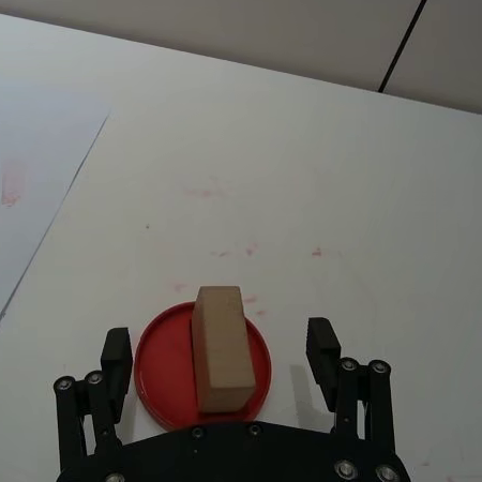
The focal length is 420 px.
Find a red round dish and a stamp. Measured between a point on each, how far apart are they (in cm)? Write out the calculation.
Red round dish: at (157, 368), depth ~ 20.8 cm
Stamp: at (220, 347), depth ~ 18.4 cm
Difference across the image ~ 3.5 cm
Depth difference = 20.8 - 18.4 = 2.4 cm
Distance = sqrt(difference across the image**2 + depth difference**2) = sqrt(3.5**2 + 2.4**2) = 4.2 cm
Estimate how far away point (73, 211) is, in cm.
26.8
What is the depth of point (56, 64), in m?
0.355
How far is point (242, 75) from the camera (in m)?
0.391
